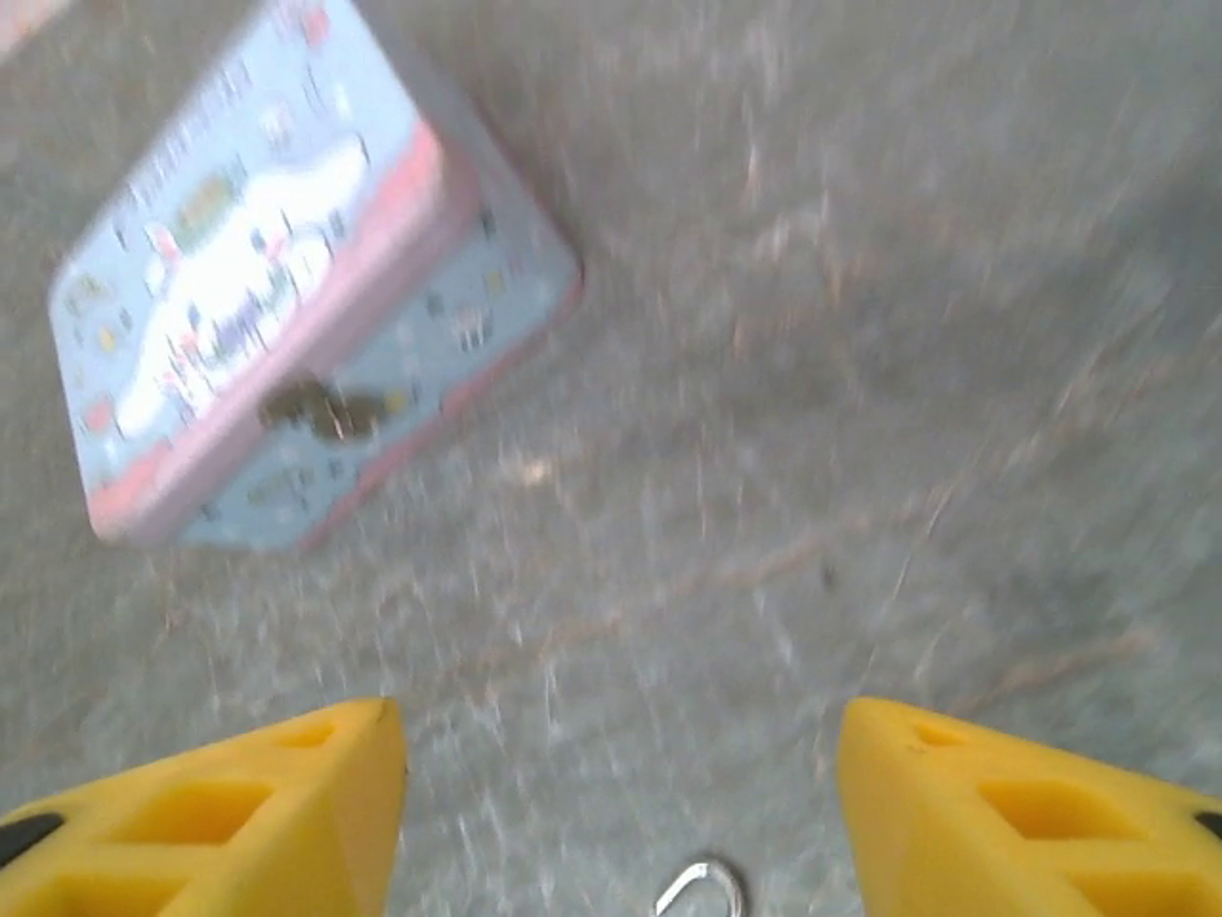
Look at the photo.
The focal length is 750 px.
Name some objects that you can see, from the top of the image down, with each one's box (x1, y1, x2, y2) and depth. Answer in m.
1. blue pink tin box: [50, 0, 580, 550]; 0.212 m
2. silver metal hook: [651, 858, 747, 917]; 0.200 m

